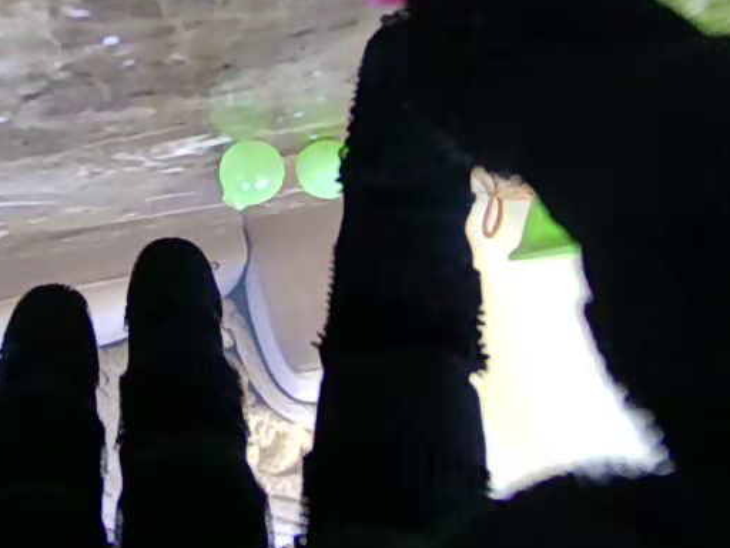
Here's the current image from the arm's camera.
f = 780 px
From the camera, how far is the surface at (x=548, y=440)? 63.9 centimetres
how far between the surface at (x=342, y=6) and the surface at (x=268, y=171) 10.5 centimetres
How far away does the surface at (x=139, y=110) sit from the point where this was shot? 16.9 centimetres
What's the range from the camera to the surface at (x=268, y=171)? 23.1 centimetres
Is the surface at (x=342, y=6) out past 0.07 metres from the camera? yes
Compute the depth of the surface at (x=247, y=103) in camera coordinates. 18.4 centimetres
